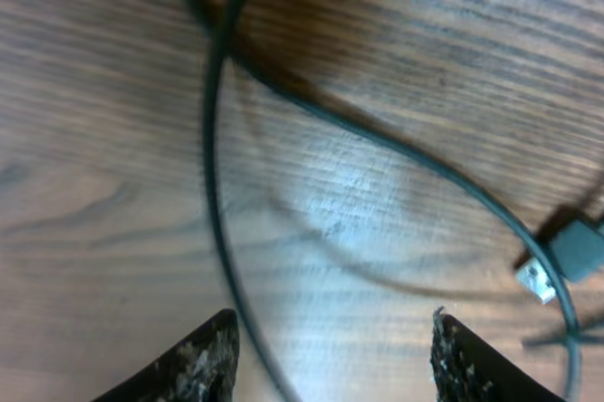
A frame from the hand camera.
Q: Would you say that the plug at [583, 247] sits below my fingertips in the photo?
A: no
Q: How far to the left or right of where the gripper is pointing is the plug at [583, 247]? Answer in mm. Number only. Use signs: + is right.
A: 75
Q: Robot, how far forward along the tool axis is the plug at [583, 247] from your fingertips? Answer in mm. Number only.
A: 22
